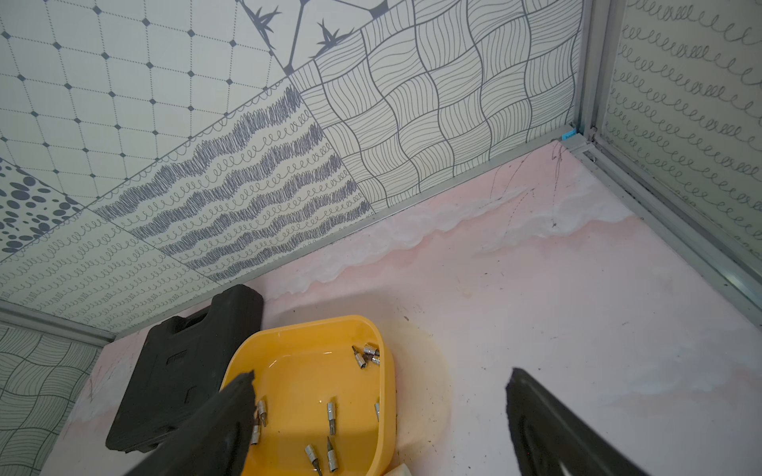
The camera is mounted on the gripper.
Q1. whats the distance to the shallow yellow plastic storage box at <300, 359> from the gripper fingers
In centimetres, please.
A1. 35.7

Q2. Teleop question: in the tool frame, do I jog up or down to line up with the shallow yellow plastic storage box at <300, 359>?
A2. down

